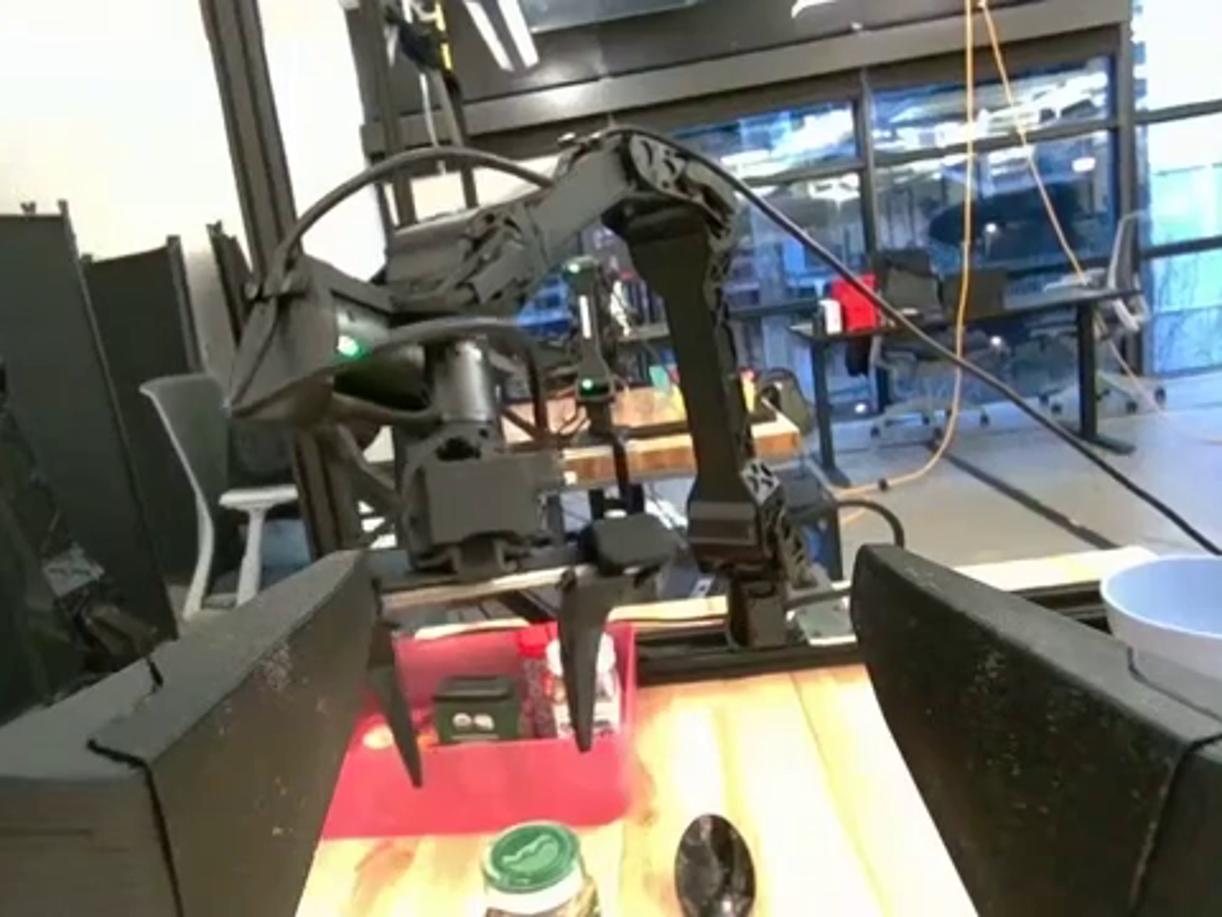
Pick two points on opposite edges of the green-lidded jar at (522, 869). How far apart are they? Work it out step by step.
Actual size ~ 4.3 cm
Edge pixels: (482, 869), (584, 869)
Size in the image = 584 - 482 = 102 px
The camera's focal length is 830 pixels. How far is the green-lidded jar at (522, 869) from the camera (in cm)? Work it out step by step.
Distance from the camera = focal length * actual size / size in the image = 830 * 4.3 / 102 = 35.0 cm
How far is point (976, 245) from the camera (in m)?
4.393
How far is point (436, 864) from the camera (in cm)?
52.6
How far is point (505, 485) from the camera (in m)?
0.356
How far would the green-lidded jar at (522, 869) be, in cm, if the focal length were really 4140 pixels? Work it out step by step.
Distance from the camera = focal length * actual size / size in the image = 4140 * 4.3 / 102 = 174.5 cm
